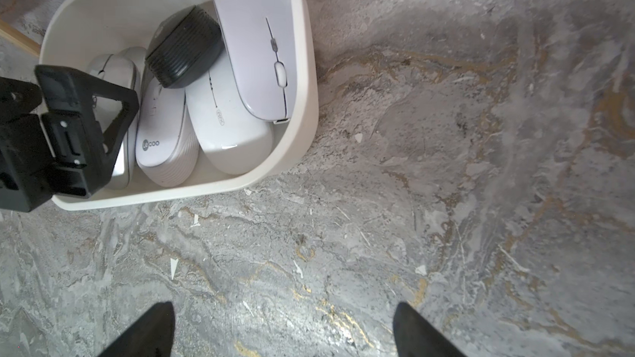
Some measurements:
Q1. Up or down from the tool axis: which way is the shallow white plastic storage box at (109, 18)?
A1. It's up.

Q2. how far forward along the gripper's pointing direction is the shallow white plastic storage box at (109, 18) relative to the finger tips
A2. Approx. 19.0 cm.

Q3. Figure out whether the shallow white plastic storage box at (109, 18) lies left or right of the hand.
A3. That's left.

